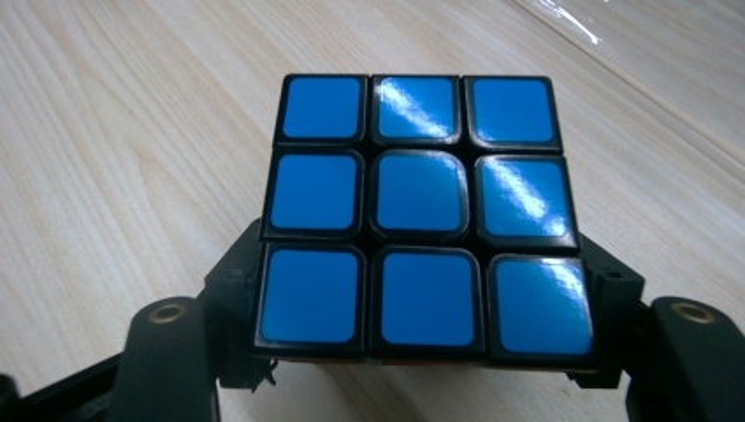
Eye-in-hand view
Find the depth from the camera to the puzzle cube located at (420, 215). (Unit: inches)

2.6 inches.

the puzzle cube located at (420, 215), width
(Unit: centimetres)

5.5 centimetres.

